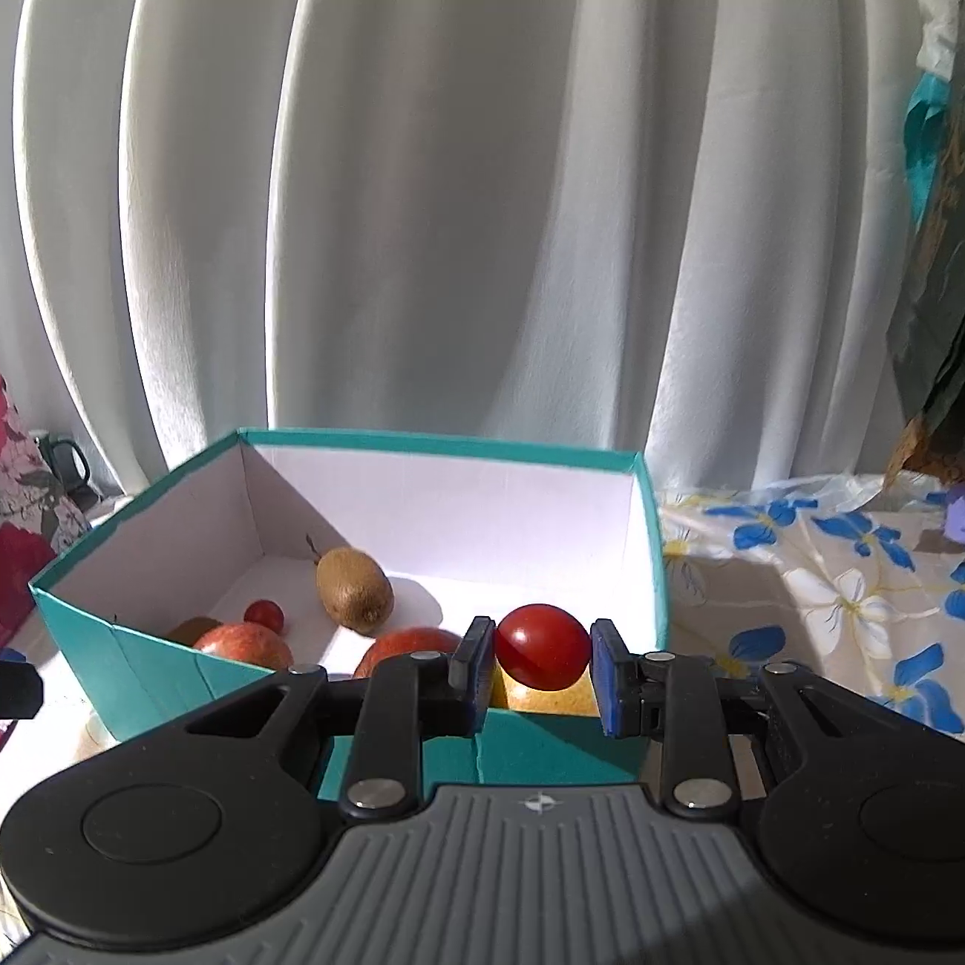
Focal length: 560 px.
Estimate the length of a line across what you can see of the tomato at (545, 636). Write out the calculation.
Real size ~ 2.1 cm
Edges: (529, 687), (555, 607)
Size in pixels = sqrt((555 - 529)**2 + (687 - 607)**2) = 84 px
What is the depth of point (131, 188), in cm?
30.6
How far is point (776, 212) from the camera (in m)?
0.39
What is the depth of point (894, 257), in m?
0.40
